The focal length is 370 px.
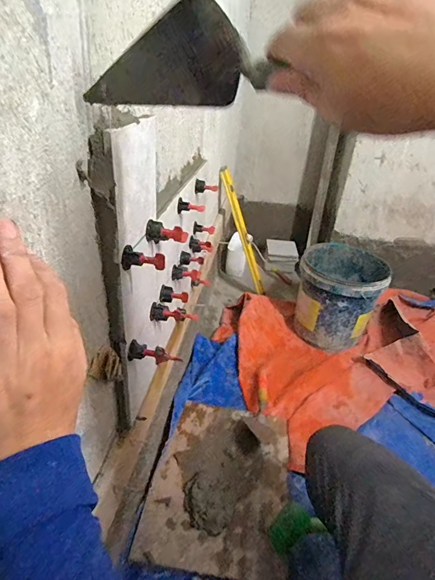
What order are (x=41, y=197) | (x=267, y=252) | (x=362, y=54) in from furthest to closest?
(x=267, y=252) → (x=41, y=197) → (x=362, y=54)

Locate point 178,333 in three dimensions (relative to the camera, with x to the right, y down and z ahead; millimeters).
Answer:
(-99, 109, 929)

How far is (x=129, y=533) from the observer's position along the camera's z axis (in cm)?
76.6

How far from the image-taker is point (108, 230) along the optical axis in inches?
16.41

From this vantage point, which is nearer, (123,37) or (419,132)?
(419,132)

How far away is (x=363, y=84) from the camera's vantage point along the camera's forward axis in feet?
0.726

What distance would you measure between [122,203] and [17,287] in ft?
0.653

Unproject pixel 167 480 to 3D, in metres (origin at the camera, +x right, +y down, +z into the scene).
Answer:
(-0.120, 0.456, 0.879)

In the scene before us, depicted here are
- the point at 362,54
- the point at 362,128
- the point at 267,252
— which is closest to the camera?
the point at 362,54

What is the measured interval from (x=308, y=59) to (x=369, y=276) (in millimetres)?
1313

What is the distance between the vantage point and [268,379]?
120.4 cm

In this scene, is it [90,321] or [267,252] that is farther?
[267,252]

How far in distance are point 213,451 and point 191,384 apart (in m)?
0.234

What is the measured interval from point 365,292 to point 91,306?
103.2 cm

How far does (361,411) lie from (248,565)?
581mm

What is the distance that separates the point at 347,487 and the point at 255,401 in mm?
518

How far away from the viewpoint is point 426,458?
104.3 cm

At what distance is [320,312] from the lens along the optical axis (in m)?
1.338

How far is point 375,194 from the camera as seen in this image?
1.539 m

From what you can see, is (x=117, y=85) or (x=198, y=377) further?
(x=198, y=377)

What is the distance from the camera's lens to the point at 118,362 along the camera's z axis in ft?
1.679

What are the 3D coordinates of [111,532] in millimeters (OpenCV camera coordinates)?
(-206, 472, 716)

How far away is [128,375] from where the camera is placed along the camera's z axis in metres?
0.544
